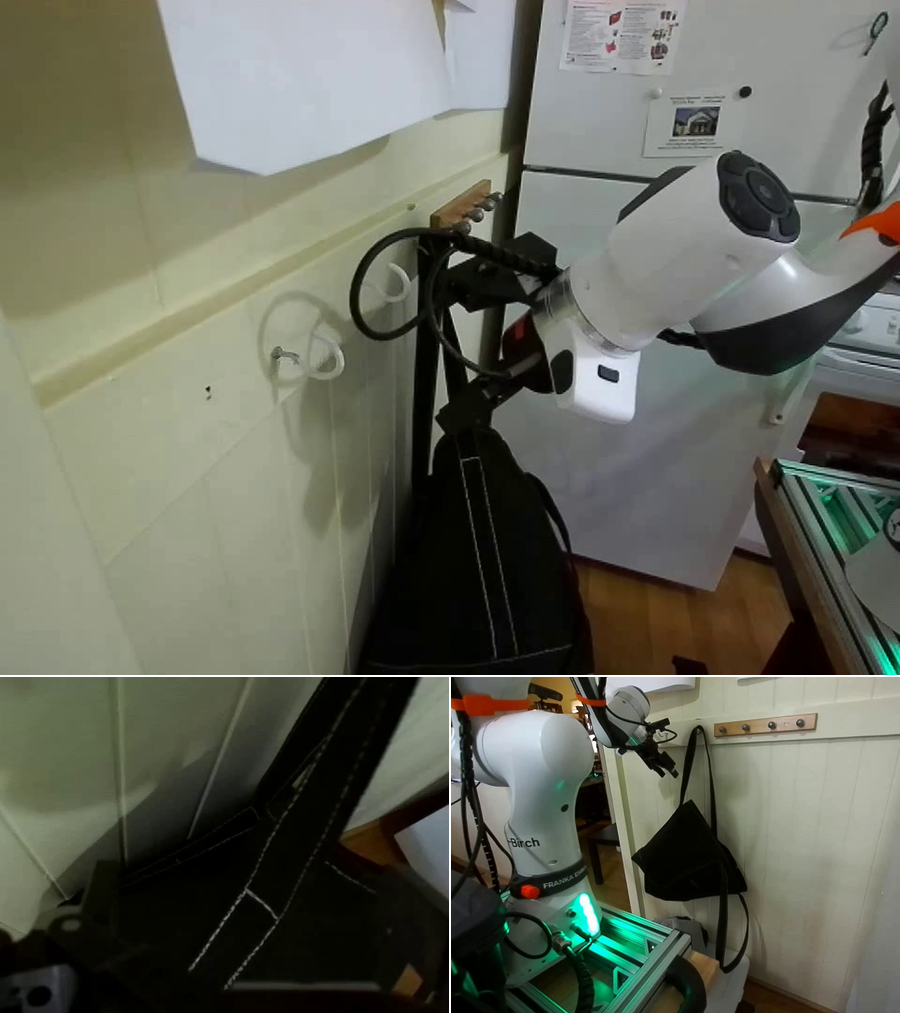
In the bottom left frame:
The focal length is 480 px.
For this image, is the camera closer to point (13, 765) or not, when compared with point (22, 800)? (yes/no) Yes
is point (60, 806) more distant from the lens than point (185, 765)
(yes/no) No
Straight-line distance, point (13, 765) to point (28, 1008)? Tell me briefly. Looks like 16.2 centimetres.
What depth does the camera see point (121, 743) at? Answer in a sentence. The camera is 27.7 centimetres from point (121, 743).
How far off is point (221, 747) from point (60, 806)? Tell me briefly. Approximately 12.9 centimetres.
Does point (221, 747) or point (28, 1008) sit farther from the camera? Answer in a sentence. Point (221, 747) is further.
